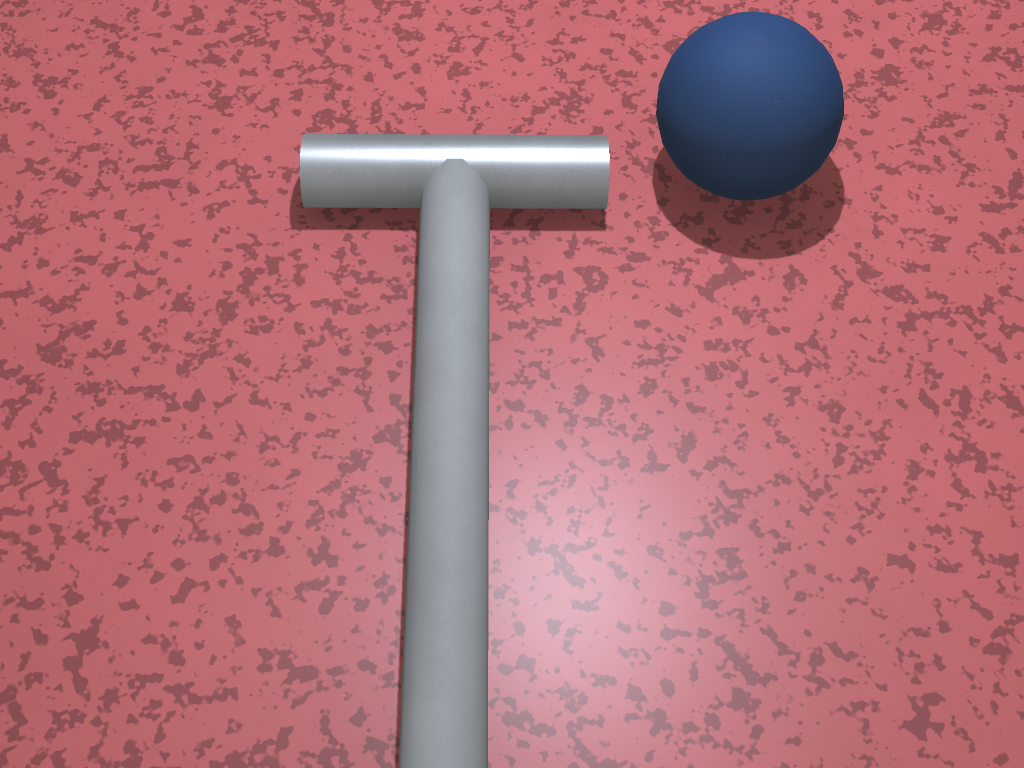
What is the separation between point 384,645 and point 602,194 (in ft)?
0.607

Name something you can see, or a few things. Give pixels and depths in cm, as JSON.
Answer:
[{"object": "ball", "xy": [750, 106], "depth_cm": 53.2}]

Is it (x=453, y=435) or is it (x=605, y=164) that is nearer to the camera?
(x=453, y=435)

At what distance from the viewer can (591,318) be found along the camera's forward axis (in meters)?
0.550

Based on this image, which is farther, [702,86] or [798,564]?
[702,86]

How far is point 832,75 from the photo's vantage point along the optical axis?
0.545m

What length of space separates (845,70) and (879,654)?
254mm

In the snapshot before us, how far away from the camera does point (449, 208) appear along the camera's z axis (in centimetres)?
54.6

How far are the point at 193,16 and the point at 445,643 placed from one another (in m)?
0.312

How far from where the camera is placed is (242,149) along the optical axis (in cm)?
59.6

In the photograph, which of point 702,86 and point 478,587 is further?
point 702,86

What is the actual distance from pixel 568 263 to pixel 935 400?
13.6 centimetres

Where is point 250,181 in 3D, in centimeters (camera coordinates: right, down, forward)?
(-9.8, -7.6, 58.6)

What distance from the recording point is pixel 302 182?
0.559m

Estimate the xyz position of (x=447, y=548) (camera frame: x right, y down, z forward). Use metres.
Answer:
(-0.019, 0.049, 0.468)

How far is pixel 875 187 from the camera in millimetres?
588

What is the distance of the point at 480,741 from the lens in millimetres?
439

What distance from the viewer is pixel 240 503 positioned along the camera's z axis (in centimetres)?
50.5
